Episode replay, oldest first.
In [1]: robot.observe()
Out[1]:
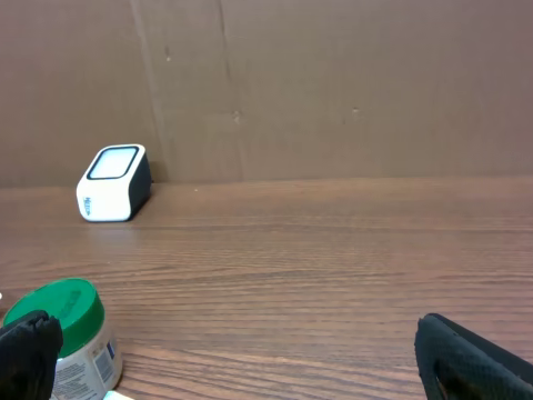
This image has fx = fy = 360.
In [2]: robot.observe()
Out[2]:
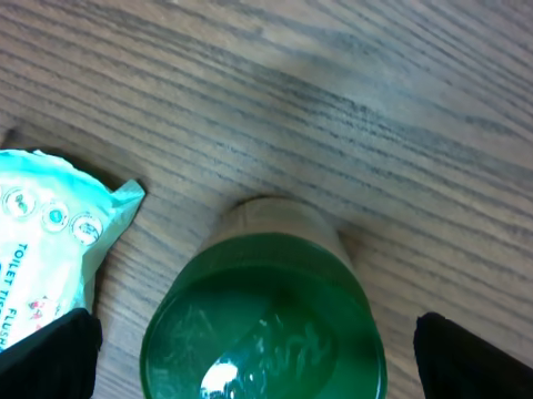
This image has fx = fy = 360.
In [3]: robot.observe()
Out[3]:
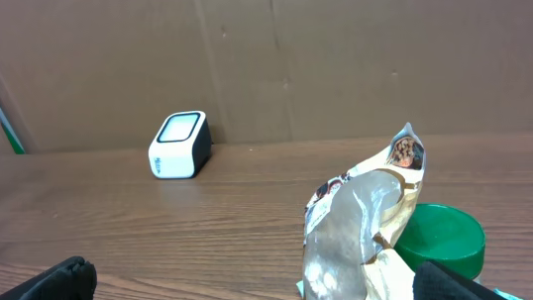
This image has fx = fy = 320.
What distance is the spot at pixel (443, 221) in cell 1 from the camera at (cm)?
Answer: Close to 46.7 cm.
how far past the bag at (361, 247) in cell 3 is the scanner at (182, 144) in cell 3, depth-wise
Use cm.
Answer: It's 36.3 cm farther away.
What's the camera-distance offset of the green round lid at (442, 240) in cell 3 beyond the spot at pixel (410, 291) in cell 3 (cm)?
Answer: The gap is 7.2 cm.
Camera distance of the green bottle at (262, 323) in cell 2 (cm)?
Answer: Looks like 8.9 cm.
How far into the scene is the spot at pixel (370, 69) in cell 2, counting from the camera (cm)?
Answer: 15.6 cm, roughly.
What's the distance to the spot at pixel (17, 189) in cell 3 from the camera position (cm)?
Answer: The camera is 66.6 cm from the spot at pixel (17, 189) in cell 3.
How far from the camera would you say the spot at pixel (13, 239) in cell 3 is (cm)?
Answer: About 48.5 cm from the camera.
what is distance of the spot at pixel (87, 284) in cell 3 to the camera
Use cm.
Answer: The spot at pixel (87, 284) in cell 3 sits about 9.1 cm away.
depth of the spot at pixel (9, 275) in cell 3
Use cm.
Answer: 40.7 cm, roughly.
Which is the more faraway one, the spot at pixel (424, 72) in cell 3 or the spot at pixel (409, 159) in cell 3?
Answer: The spot at pixel (424, 72) in cell 3 is deeper.
